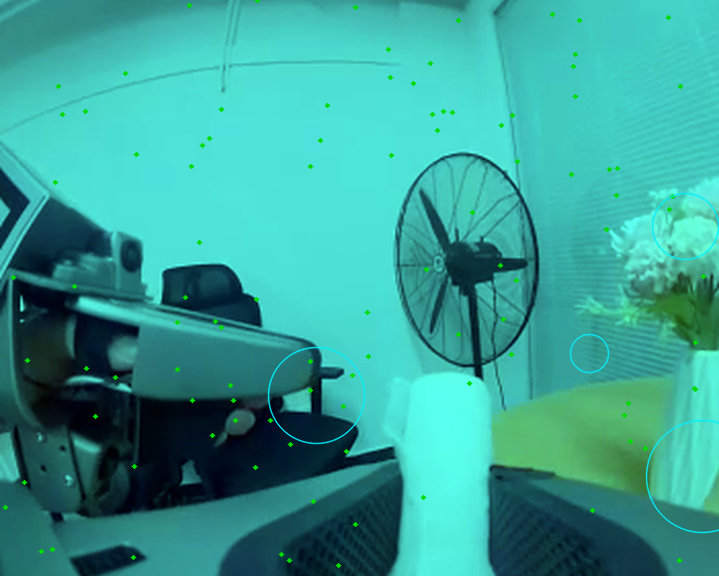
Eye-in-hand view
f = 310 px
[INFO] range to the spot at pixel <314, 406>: 1.40 m
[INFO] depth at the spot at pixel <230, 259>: 1.51 m
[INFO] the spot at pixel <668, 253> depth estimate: 0.14 m
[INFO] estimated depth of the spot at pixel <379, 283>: 1.56 m
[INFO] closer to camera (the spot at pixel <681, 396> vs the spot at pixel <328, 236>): the spot at pixel <681, 396>
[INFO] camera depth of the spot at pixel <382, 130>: 1.54 m
